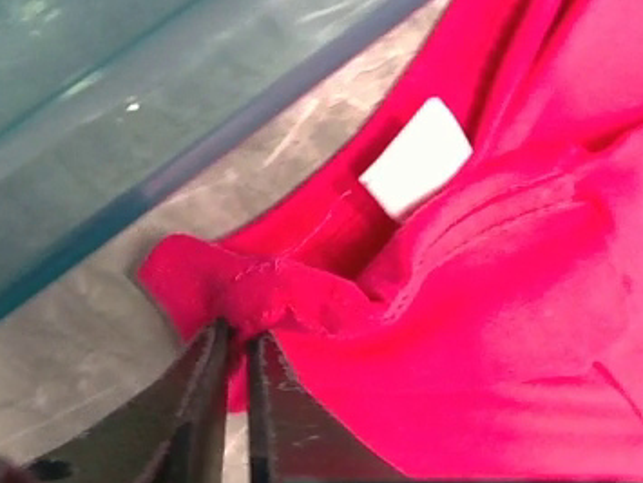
Q1. Estimate the camera's range to pixel (71, 371).
A) 7.3 centimeters
B) 15.4 centimeters
A1. B

Q2. Looking at this photo, is pixel (198, 393) or pixel (8, 389) farther from where the picture was taken?
A) pixel (198, 393)
B) pixel (8, 389)
A2. B

Q3. quick q: pixel (71, 274) farther from cam than pixel (100, 476)?
A) No
B) Yes
A3. B

Q4. Need depth of pixel (462, 416) from the camera.
A) 9.1 centimeters
B) 4.3 centimeters
C) 2.0 centimeters
D) 19.5 centimeters
A4. D

Q5. How far away does pixel (278, 199) sit from the point where this was shot?
A) 17.1 centimeters
B) 26.2 centimeters
C) 62.0 centimeters
D) 40.3 centimeters
A5. A

Q6. What's the spatial distance between pixel (198, 393) and pixel (278, 199)?
A) 13.7 centimeters
B) 7.6 centimeters
C) 4.2 centimeters
A6. B

